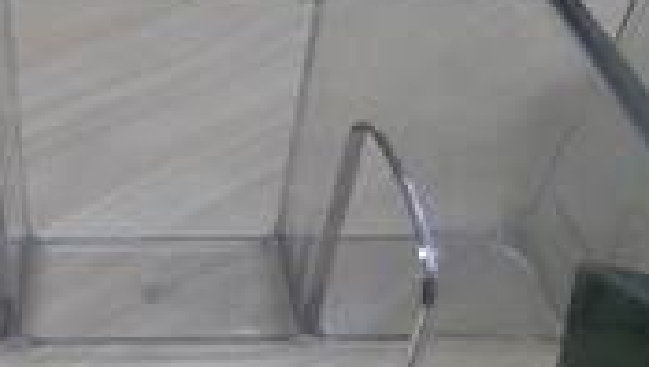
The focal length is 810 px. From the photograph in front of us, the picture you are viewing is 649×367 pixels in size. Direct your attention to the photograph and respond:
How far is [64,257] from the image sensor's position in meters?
0.235

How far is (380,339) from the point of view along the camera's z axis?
22.8 cm

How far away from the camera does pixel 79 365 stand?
0.205 m

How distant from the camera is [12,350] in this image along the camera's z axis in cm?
20.5

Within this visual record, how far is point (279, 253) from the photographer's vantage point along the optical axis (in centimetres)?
24.9

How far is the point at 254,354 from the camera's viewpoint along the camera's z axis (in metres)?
0.219

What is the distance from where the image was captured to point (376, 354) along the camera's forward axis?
0.739ft
